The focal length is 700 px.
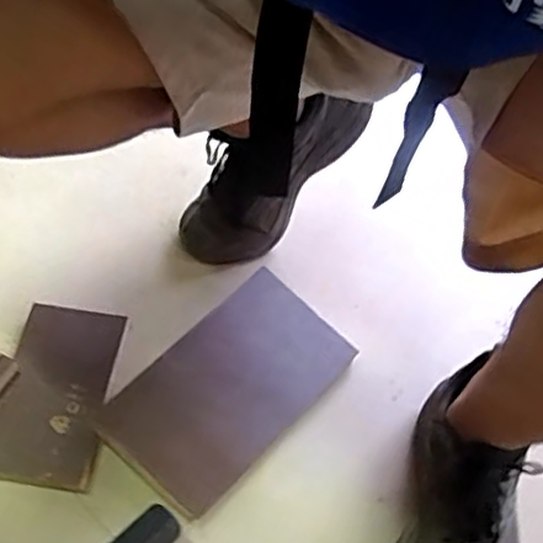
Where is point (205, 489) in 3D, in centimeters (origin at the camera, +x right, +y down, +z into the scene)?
(-6.2, 20.4, 62.9)

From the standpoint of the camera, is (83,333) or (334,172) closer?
(83,333)

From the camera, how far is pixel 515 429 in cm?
49.9

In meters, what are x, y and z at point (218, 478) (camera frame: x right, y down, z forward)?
(-0.050, 0.197, 0.642)

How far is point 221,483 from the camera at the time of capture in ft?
2.096

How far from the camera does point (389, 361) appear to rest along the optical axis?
773 millimetres

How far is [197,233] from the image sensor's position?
82.3cm

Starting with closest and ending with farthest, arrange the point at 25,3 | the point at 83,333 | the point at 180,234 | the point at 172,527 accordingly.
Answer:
1. the point at 25,3
2. the point at 172,527
3. the point at 83,333
4. the point at 180,234

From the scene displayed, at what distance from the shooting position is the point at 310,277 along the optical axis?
0.844 meters

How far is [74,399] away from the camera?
26.92 inches

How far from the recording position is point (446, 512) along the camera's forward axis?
580mm

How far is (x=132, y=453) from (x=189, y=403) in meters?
0.081

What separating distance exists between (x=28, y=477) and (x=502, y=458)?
0.428 metres

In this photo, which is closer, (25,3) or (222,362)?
(25,3)

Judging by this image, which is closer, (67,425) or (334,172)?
(67,425)

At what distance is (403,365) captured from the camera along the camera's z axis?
2.515 ft

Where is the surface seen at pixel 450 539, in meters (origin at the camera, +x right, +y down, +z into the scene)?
(0.151, 0.227, 0.573)

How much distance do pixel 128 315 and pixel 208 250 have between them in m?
0.126

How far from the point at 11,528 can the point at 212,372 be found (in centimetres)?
24.7

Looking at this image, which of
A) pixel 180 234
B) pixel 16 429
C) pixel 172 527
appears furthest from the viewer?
pixel 180 234

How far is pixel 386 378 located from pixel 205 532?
10.23 inches

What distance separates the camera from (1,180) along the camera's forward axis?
34.84 inches

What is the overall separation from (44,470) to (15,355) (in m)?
0.139
